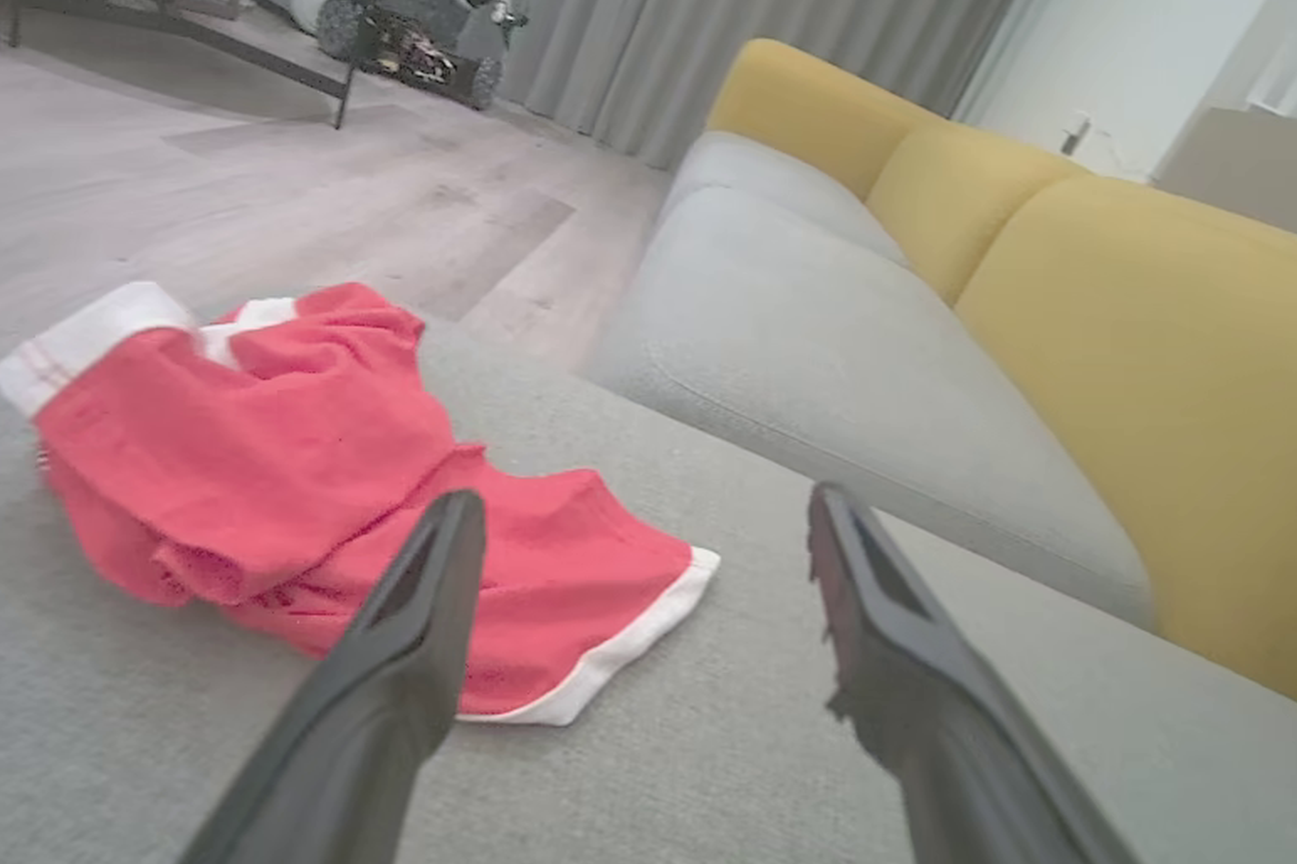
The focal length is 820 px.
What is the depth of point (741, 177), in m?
1.889
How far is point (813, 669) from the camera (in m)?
0.347
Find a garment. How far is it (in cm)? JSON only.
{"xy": [303, 506], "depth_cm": 25.7}
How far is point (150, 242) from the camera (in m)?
1.248
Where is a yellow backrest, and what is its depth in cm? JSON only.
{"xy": [1281, 422], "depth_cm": 76.3}
